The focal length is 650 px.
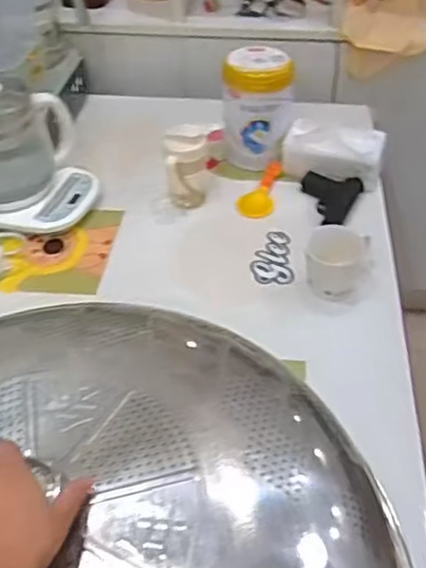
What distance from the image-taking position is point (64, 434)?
0.617 metres

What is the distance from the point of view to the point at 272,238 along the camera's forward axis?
1.062 metres

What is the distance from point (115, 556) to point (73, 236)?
63.3 cm

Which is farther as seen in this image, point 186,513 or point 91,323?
point 91,323

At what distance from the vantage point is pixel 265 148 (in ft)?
3.856

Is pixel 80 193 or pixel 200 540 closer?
pixel 200 540

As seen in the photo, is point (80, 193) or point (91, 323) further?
point (80, 193)

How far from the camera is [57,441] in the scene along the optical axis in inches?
24.09

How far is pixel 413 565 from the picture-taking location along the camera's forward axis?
0.696 meters

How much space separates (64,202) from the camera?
1093mm

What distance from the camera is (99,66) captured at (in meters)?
1.484

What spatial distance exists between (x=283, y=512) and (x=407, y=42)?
1096mm

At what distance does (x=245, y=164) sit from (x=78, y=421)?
704mm

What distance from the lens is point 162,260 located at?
3.380ft

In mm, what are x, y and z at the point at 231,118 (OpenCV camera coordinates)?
(33, -300, 1156)

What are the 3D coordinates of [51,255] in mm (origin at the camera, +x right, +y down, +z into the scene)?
(-250, -47, 1040)

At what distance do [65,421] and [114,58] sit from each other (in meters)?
1.068

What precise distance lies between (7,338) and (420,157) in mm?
1357

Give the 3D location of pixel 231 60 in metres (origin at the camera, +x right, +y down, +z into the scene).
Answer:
(0.031, -0.388, 1.102)

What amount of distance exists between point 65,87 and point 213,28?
364mm

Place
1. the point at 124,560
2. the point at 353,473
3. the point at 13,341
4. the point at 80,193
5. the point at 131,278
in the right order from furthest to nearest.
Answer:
1. the point at 80,193
2. the point at 131,278
3. the point at 13,341
4. the point at 353,473
5. the point at 124,560

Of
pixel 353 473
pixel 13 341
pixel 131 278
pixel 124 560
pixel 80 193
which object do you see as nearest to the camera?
pixel 124 560

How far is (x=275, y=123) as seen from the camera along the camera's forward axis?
3.772 ft
